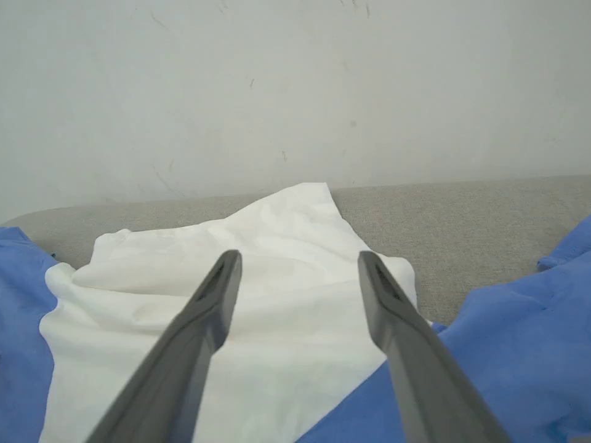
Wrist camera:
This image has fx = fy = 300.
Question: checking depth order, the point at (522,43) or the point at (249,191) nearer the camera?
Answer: The point at (522,43)

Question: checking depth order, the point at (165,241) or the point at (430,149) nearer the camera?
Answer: The point at (165,241)

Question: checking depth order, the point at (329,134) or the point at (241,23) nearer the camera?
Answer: The point at (241,23)

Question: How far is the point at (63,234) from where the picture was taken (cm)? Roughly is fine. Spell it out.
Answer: Forty-three centimetres

